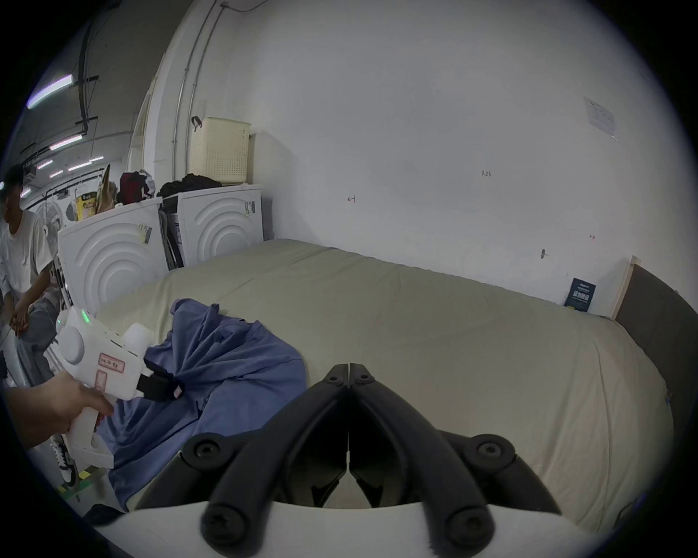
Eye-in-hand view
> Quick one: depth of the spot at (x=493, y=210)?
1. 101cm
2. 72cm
2.
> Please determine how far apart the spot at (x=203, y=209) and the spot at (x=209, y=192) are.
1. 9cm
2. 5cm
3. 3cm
1.
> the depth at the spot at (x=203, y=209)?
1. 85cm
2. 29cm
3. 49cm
1.
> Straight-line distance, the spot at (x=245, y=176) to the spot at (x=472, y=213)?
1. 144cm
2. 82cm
1.
